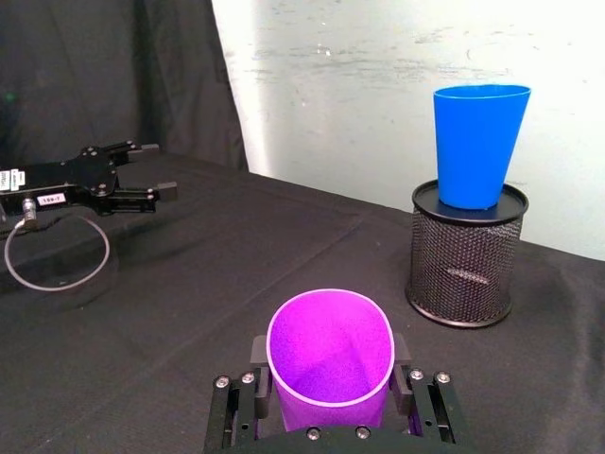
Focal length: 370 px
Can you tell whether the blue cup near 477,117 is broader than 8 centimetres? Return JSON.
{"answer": false}
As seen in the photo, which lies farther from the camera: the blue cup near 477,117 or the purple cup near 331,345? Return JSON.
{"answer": "blue cup"}
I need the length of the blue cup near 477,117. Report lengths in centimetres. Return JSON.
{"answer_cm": 9.4}
